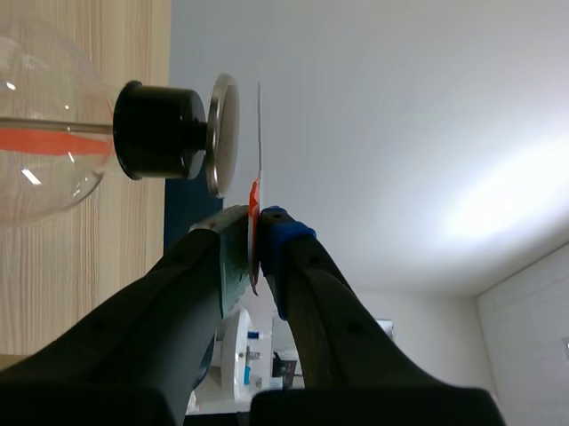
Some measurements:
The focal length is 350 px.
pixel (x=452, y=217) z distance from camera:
179.8 cm
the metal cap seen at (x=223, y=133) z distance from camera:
12.5 cm
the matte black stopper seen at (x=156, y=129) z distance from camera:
12.6 cm
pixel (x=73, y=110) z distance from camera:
28.5 cm
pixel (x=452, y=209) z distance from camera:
173.9 cm
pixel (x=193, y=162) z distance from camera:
13.9 cm
